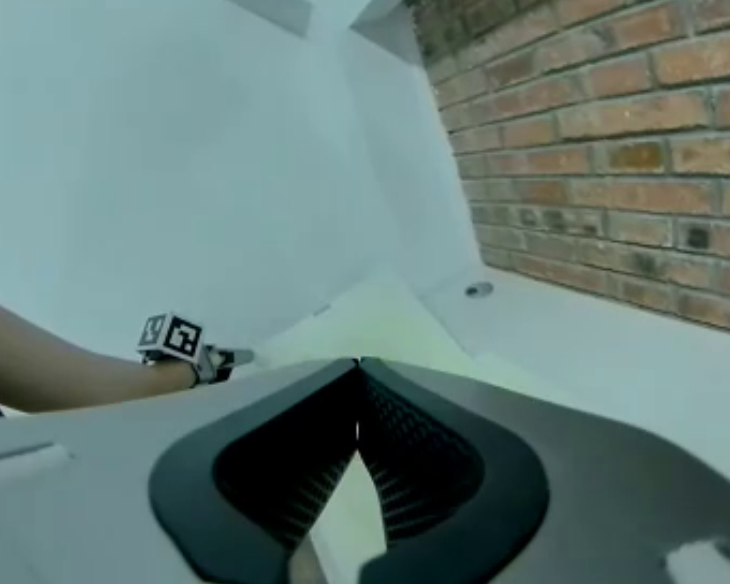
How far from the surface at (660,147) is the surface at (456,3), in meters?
Around 0.451 meters.
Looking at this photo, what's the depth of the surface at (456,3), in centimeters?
Roughly 44.8 centimeters.
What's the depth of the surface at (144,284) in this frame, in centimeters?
Looks like 69.4 centimeters.
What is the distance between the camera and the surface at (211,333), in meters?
Somewhere near 0.780 meters.
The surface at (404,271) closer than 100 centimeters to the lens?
Yes.
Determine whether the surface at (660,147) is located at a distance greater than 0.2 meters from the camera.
Yes.
